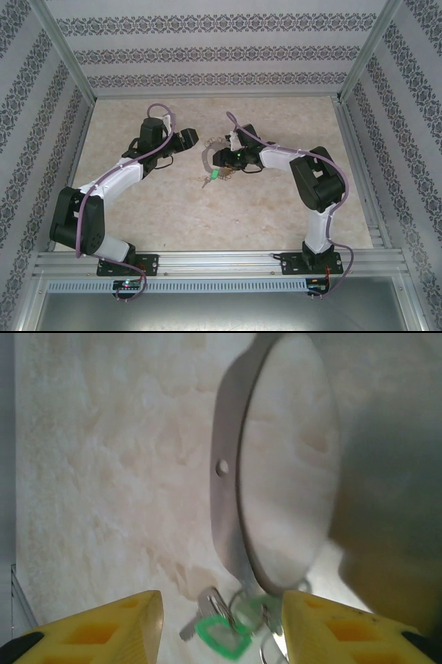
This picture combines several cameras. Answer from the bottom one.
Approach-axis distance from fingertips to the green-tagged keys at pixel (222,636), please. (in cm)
3.5cm

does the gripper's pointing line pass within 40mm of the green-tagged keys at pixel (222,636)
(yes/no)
No

